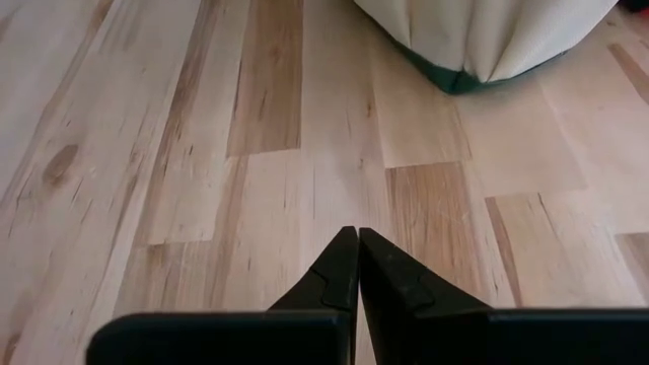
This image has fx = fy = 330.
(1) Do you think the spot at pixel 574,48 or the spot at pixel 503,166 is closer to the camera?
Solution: the spot at pixel 503,166
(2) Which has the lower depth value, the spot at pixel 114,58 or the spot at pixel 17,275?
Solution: the spot at pixel 17,275
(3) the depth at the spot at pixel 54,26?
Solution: around 288 mm
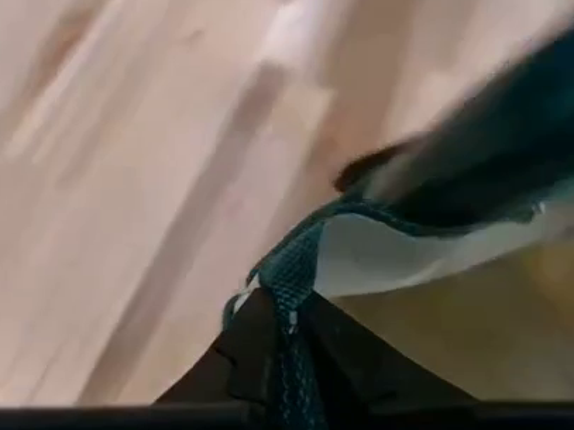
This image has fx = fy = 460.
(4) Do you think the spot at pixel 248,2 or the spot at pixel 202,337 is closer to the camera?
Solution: the spot at pixel 202,337
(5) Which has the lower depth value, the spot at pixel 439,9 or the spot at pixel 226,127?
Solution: the spot at pixel 226,127
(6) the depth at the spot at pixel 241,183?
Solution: around 227 mm
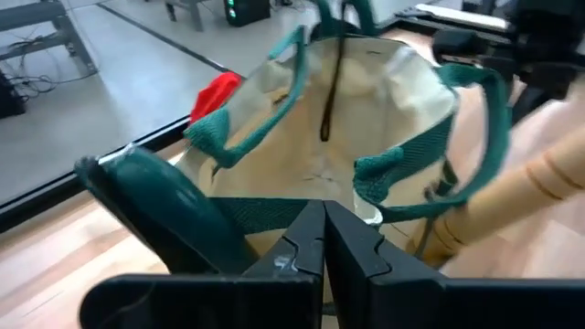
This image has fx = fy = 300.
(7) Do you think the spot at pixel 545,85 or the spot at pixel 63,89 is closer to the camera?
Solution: the spot at pixel 545,85
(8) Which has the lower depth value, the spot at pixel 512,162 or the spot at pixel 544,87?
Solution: the spot at pixel 544,87
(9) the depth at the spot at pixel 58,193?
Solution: around 316 mm
